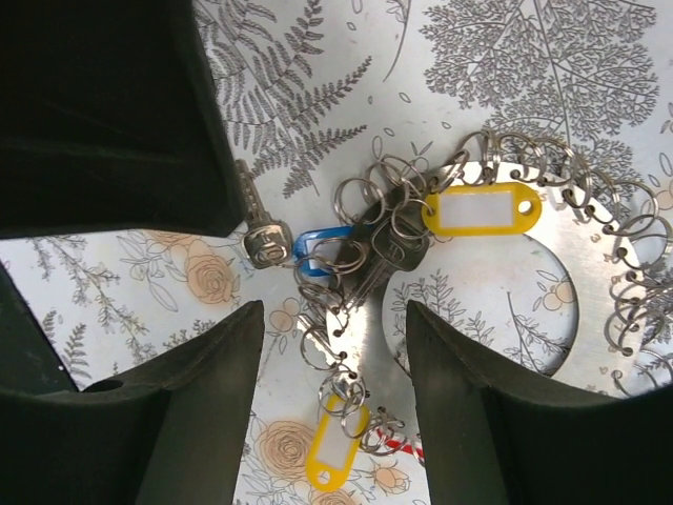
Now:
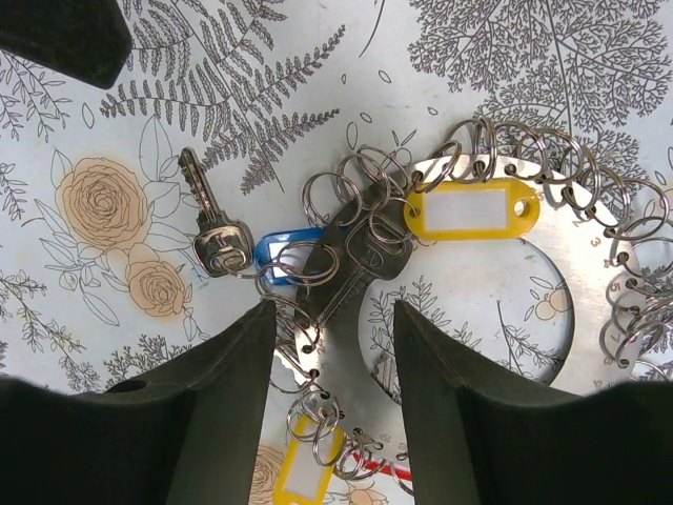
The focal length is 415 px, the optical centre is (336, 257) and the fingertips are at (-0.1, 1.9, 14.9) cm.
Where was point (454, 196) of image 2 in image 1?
[465, 197]
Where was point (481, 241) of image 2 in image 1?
[490, 237]
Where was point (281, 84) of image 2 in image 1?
[318, 105]
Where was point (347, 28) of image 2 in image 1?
[373, 59]
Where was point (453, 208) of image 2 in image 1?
[465, 208]
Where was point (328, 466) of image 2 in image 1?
[355, 439]
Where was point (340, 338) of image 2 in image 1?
[366, 323]
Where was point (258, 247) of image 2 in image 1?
[297, 243]
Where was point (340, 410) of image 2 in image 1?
[366, 390]
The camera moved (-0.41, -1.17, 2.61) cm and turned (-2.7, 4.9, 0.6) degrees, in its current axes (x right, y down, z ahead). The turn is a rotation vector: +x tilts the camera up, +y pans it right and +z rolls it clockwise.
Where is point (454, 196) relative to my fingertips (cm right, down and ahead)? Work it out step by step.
Match in image 1: (465, 197)
Lens distortion: small
Corrected for the turn = (465, 197) rotated by (2.7, -4.9, -0.6) degrees = (427, 177)
Disparity in x = 427 - 454 = -27 px
Pixels from centre = 427 - 336 = 91 px
Depth = (focal length * move right - pixels from centre * move ahead) / disparity = (415 * (-0.41) - 91 * 2.61) / (-27) = (-170.15 - 237.51) / (-27) = -407.66 / (-27) = 15.1 cm
Right of the camera = (x - centre x) * depth / focal length = (454 - 336) * 15.1 / 415 = 4.3 cm
Down from the camera = (y - centre y) * depth / focal length = (196 - 257) * 15.1 / 415 = -2.2 cm
From the fingertips = (right, down, depth) - fingertips = (4.3, -2.2, 15.1) - (-0.1, 1.9, 14.9) = (4.4, -4.1, 0.2) cm
Between the fingers? no
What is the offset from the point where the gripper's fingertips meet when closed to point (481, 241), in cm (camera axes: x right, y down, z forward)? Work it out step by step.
Match in image 1: (490, 237)
Lens distortion: small
Corrected for the turn = (490, 237) rotated by (2.7, -4.9, -0.6) degrees = (451, 217)
Disparity in x = 451 - 481 = -30 px
Pixels from centre = 451 - 336 = 115 px
Depth = (focal length * move right - pixels from centre * move ahead) / disparity = (415 * (-0.41) - 115 * 2.61) / (-30) = (-170.15 - 300.15) / (-30) = -470.3 / (-30) = 15.7 cm
Right of the camera = (x - centre x) * depth / focal length = (481 - 336) * 15.7 / 415 = 5.5 cm
Down from the camera = (y - centre y) * depth / focal length = (241 - 257) * 15.7 / 415 = -0.6 cm
From the fingertips = (right, down, depth) - fingertips = (5.5, -0.6, 15.7) - (-0.1, 1.9, 14.9) = (5.6, -2.5, 0.8) cm
Between the fingers? no
